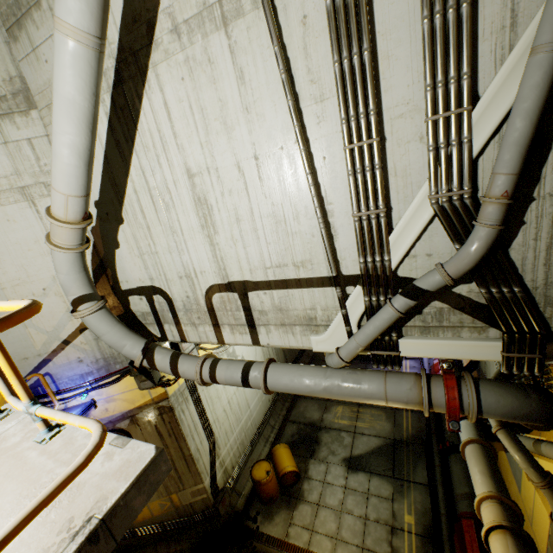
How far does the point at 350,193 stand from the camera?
3.64 metres

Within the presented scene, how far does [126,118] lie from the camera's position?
470cm

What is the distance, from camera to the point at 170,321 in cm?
618

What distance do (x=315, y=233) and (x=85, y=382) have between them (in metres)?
6.84

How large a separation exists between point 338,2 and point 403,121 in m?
1.43

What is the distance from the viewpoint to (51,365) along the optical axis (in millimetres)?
6691

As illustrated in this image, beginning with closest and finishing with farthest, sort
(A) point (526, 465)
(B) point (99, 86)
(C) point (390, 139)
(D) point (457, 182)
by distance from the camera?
1. (D) point (457, 182)
2. (C) point (390, 139)
3. (B) point (99, 86)
4. (A) point (526, 465)

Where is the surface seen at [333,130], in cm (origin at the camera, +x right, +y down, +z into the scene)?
(74, -187, 356)

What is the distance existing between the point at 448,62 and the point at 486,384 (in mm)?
3825

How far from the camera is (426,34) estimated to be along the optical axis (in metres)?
2.80

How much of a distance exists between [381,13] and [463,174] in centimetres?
196

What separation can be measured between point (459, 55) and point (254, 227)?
3.16 metres

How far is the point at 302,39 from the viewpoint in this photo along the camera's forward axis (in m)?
3.33

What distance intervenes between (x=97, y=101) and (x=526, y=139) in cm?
497

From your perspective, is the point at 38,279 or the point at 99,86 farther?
the point at 38,279

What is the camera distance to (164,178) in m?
4.84

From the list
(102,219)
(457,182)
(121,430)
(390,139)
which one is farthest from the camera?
(121,430)

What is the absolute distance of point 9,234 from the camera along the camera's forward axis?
19.1ft

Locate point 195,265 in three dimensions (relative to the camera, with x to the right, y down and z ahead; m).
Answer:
(-1.55, -0.21, 5.30)

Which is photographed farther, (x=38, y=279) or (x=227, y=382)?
(x=38, y=279)

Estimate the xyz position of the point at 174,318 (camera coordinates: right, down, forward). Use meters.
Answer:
(-2.23, 0.92, 6.09)

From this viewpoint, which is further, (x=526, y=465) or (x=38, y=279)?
(x=38, y=279)

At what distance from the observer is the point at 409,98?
315cm
